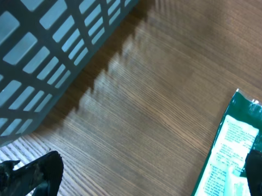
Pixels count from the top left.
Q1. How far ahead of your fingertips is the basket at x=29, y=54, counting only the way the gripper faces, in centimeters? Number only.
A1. 8

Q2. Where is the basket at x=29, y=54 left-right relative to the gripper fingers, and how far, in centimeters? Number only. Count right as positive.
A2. -10

